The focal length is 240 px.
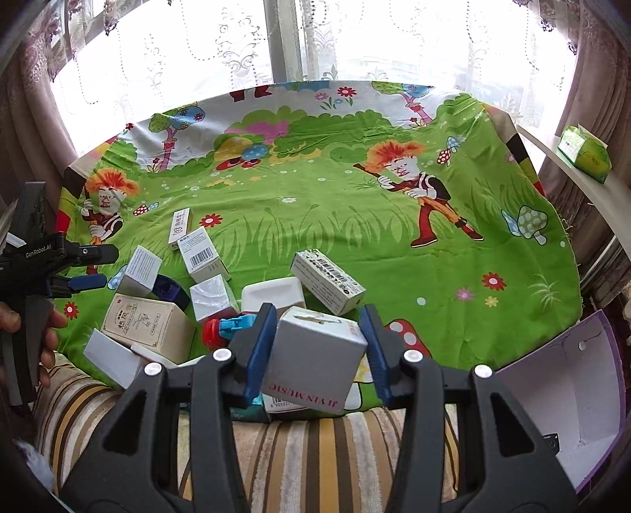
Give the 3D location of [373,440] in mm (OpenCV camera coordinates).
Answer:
(35, 126, 116)

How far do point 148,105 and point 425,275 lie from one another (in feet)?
2.539

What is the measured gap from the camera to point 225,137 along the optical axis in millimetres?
470

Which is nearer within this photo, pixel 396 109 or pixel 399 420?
pixel 399 420

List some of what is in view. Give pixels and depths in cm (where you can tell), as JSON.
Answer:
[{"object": "green tissue pack", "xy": [585, 154]}, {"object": "barcode box", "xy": [327, 282], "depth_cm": 21.6}, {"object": "striped cushion", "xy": [315, 454], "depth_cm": 11.1}]

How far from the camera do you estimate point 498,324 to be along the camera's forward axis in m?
0.197

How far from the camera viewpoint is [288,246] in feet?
0.984

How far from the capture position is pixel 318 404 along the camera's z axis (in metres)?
0.093

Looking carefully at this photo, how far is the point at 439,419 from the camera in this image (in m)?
0.046

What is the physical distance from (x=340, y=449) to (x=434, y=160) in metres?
0.440

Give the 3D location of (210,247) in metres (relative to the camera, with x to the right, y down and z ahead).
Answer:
(-0.120, 0.002, 0.251)

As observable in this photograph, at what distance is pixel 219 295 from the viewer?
0.216 meters

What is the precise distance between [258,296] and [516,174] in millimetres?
401

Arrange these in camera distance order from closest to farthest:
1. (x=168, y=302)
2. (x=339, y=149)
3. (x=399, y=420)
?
(x=399, y=420)
(x=168, y=302)
(x=339, y=149)

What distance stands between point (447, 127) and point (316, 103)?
0.293 metres

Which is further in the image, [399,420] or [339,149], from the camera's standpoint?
[339,149]

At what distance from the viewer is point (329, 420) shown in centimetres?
15.4

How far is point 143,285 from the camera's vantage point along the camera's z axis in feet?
0.663
